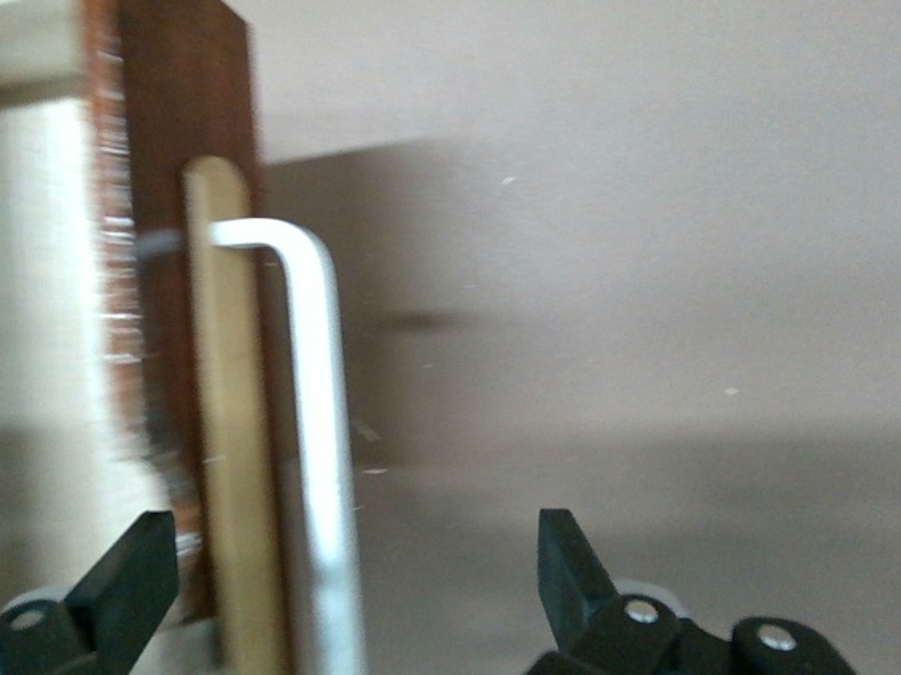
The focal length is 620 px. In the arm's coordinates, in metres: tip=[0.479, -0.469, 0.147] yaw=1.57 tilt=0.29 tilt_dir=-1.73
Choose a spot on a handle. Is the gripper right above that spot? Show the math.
Handle: pixel (322, 429)
Spot straight below the gripper: (465, 407)
Error right in the image ≈ -0.011 m
Error up in the image ≈ 0.027 m (measured in the arm's xy plane; from this camera angle, the point appears below the landing spot)
Image right, in the arm's axes = (cos(yaw), sin(yaw)) = (cos(1.57), sin(1.57)) = (0.001, 1.000)
Image up, in the arm's axes = (-sin(yaw), cos(yaw)) = (-1.000, 0.001)
Move = error right × image right + error up × image up = -0.011 × (0.001, 1.000) + 0.027 × (-1.000, 0.001) = (-0.027, -0.011) m
Goal = tip + move = (0.479, -0.469) + (-0.027, -0.011) = (0.452, -0.480) m
Distance to move = √((-0.027)² + (-0.011)²) = 0.029 m
Lined up (within 0.02 m)? 0.029 ≥ 0.02, so no
